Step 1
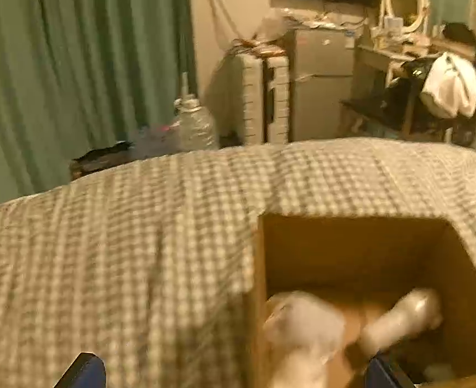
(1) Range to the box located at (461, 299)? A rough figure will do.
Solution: around 28 cm
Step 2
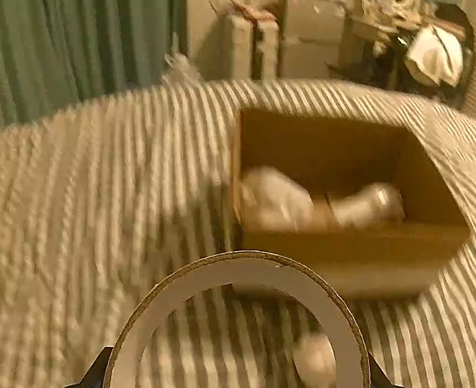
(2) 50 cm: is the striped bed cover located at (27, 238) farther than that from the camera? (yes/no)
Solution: no
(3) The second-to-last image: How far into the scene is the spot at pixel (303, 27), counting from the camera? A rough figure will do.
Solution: around 188 cm
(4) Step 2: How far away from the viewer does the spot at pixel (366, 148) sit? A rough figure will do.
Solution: around 41 cm
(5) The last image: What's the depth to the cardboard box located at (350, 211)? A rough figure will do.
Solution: around 37 cm
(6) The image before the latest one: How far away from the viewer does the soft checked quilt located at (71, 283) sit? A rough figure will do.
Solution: around 40 cm
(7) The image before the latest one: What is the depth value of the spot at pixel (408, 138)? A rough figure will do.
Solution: around 151 cm
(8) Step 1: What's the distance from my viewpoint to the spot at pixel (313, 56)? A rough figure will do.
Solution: around 193 cm
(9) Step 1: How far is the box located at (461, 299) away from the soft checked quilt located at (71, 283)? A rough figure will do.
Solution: around 47 cm
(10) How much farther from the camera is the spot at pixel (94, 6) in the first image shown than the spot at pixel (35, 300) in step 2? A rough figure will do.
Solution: 155 cm
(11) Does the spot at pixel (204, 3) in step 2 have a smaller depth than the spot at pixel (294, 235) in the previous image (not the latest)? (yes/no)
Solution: no
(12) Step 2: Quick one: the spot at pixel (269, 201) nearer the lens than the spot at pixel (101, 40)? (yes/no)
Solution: yes
